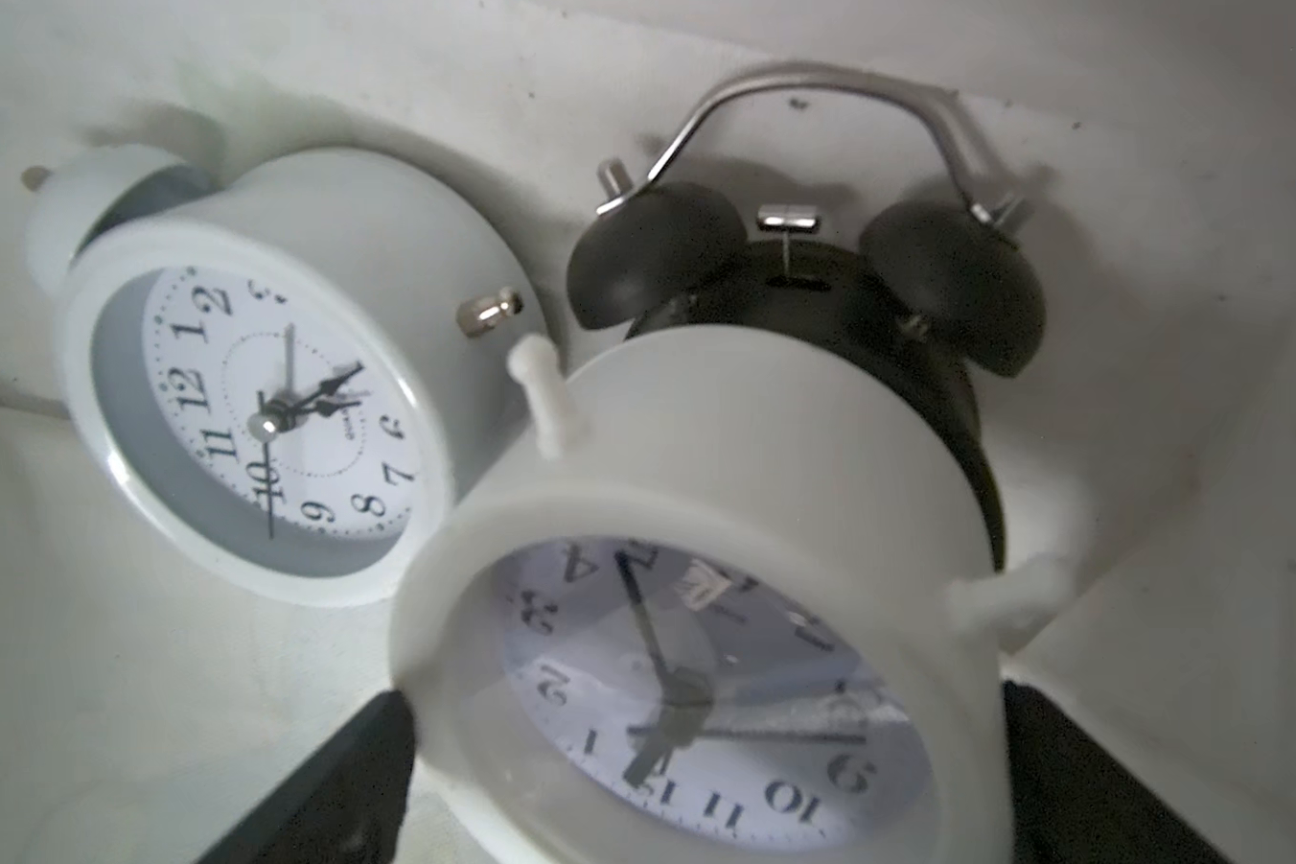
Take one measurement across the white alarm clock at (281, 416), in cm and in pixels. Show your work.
Physical size: about 8.9 cm
Endpoints: (279, 598), (285, 156)
Size in pixels = sqrt((285 - 279)^2 + (598 - 156)^2) = 442 px
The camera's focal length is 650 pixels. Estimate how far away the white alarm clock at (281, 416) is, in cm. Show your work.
Distance from the camera = focal length * physical size / size in pixels = 650 * 8.9 / 442 = 13.1 cm
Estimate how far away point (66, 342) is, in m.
0.13
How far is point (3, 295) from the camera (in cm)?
15.6
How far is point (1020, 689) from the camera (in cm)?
9.0
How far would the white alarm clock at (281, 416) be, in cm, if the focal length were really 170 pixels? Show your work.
Distance from the camera = focal length * physical size / size in pixels = 170 * 8.9 / 442 = 3.4 cm
